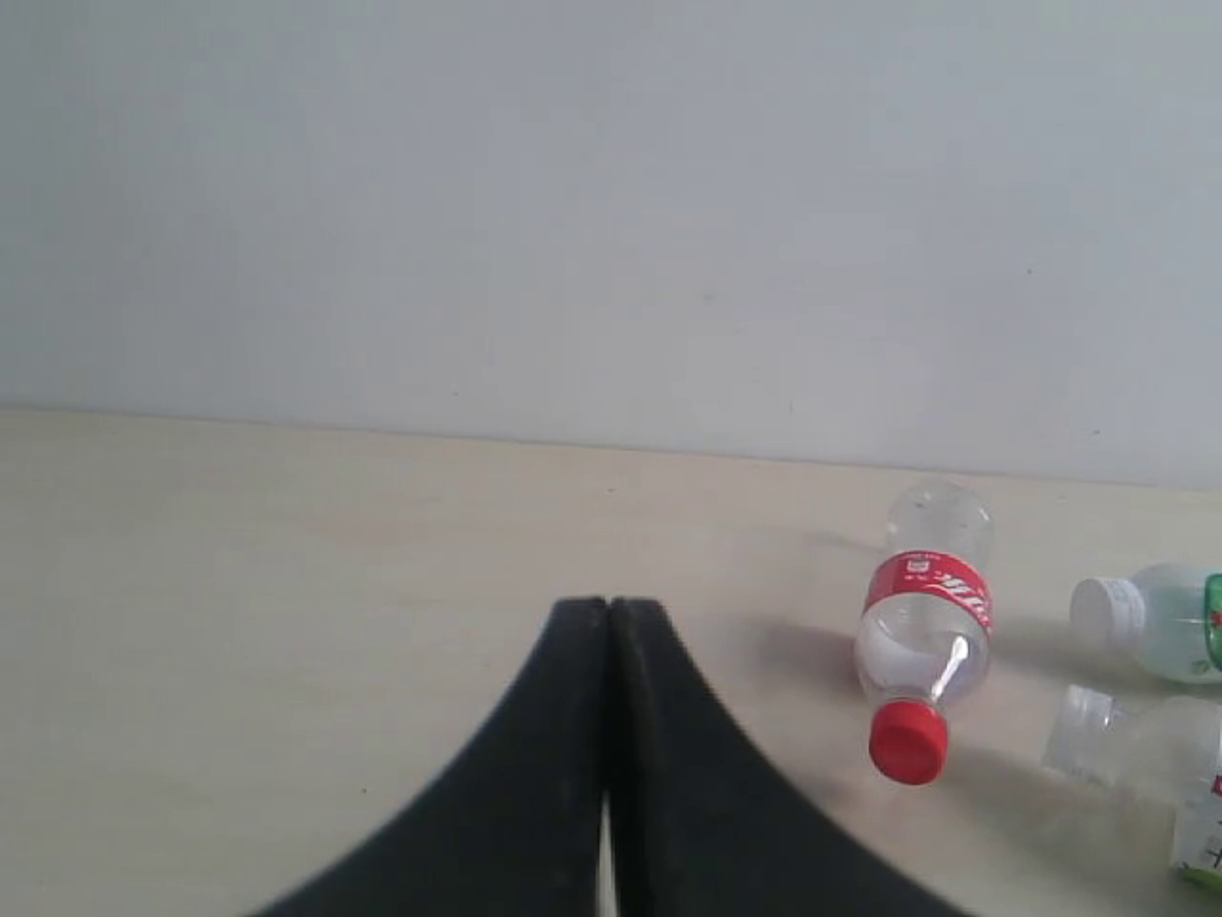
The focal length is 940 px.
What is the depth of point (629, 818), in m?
0.09
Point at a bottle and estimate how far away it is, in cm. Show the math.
Pixel: (1159, 616)
Opposite edges: (1146, 568), (1146, 669)
Span in the image = 669 - 568 = 101 px
Physical span ~ 5.3 cm
Depth = focal length * physical span / span in the image = 940 * 5.3 / 101 = 49.3 cm
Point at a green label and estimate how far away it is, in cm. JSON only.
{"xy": [1215, 581], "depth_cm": 49.0}
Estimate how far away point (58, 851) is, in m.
0.34
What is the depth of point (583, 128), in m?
0.61
